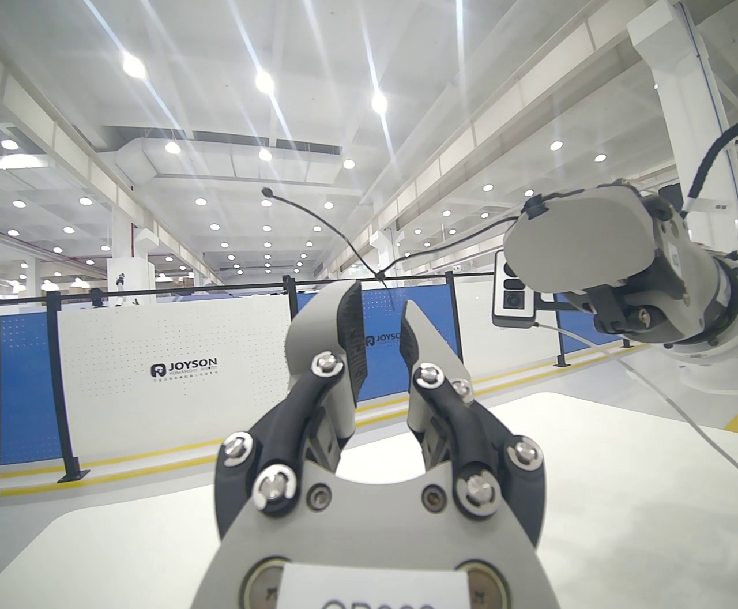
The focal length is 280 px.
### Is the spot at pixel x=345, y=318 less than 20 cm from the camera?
Yes.

